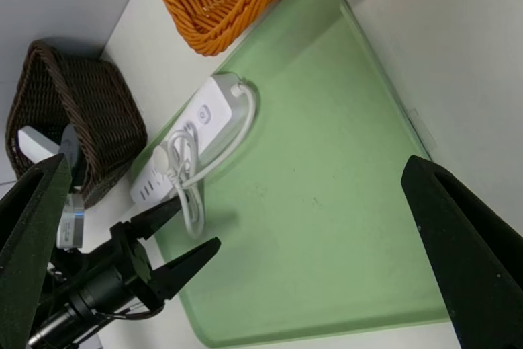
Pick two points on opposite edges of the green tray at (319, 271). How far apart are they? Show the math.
Physical size ≈ 29.7 cm
Edges: (275, 6), (317, 336)
Size in the image = sqrt((317 - 275)^2 + (336 - 6)^2) = 333 px
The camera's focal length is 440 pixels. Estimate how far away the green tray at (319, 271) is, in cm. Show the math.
Depth = focal length * physical size / size in the image = 440 * 29.7 / 333 = 39.2 cm
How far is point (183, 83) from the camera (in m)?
0.488
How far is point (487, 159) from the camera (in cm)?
26.6
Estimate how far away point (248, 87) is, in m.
0.390
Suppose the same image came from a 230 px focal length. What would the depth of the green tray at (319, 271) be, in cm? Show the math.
Depth = focal length * physical size / size in the image = 230 * 29.7 / 333 = 20.5 cm
